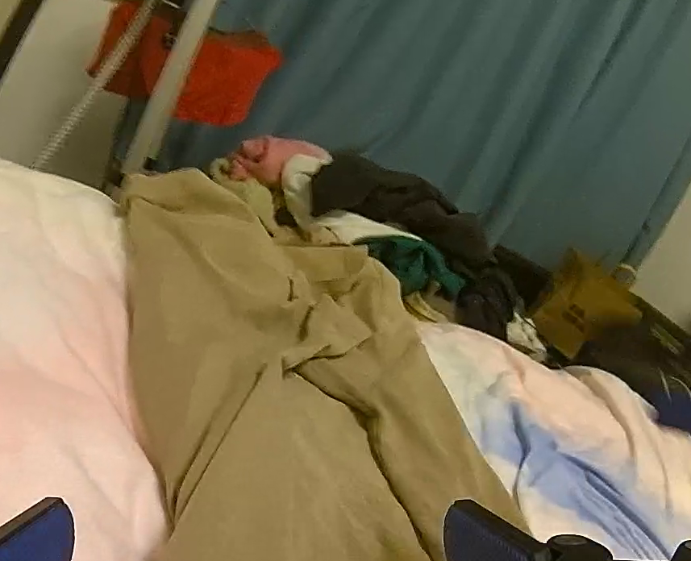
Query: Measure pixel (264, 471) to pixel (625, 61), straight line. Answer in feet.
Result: 5.9
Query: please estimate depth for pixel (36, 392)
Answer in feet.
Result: 0.9
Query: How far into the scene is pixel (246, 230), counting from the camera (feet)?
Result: 1.8
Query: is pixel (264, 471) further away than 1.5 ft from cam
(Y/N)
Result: N
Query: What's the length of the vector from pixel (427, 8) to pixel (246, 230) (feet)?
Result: 3.6
